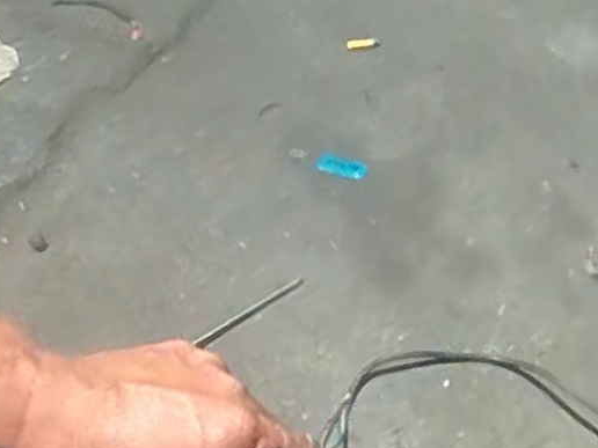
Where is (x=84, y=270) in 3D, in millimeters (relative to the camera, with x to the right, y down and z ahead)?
(-202, 43, 796)

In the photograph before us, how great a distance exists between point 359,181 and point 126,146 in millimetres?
259

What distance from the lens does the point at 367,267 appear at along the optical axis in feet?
2.588

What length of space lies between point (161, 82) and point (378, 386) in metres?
0.453

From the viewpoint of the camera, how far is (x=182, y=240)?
81.7 centimetres

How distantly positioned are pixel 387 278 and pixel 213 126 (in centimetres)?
27.6

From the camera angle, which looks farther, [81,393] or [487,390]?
[487,390]

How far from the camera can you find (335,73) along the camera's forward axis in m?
0.942

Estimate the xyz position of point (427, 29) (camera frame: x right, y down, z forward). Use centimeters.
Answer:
(15.3, -23.3, 96.9)

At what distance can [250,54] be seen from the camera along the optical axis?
3.183 feet

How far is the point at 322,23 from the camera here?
98.9 centimetres

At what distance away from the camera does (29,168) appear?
2.909 ft

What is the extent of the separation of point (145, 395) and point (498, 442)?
437 millimetres

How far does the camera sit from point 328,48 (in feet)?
3.154

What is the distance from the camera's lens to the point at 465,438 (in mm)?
675

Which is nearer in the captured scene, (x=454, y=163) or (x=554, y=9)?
(x=454, y=163)

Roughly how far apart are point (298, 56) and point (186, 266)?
1.012 ft

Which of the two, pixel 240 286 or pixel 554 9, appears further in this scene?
pixel 554 9

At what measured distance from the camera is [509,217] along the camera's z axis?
2.633ft

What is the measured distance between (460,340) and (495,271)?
0.081 meters

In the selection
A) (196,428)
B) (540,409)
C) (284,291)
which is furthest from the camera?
(284,291)

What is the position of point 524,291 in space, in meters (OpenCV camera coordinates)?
(0.209, 0.062, 0.754)

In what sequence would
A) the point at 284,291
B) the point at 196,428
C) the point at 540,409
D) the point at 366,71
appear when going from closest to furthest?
the point at 196,428, the point at 540,409, the point at 284,291, the point at 366,71
